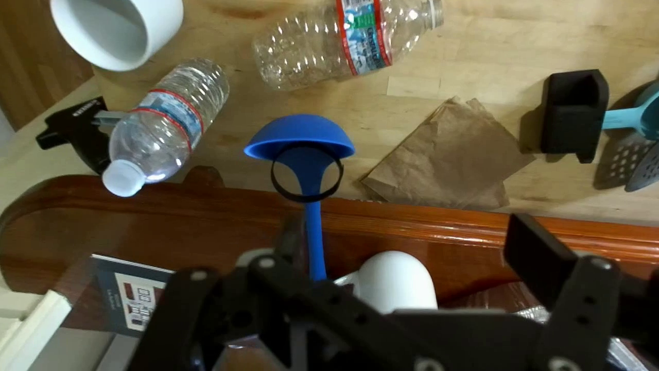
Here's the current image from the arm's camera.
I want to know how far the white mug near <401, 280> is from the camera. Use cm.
34.7cm.

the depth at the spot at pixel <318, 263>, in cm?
38.0cm.

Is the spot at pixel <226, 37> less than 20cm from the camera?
No.

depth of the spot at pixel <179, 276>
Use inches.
4.2in.

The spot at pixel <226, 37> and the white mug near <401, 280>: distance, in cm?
31.7cm.

